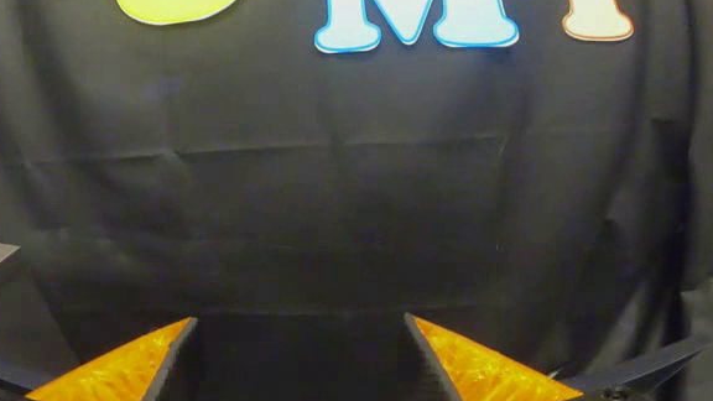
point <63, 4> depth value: 21.3 inches
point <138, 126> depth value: 25.9 inches
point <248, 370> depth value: 33.8 inches
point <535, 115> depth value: 26.9 inches
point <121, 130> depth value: 25.8 inches
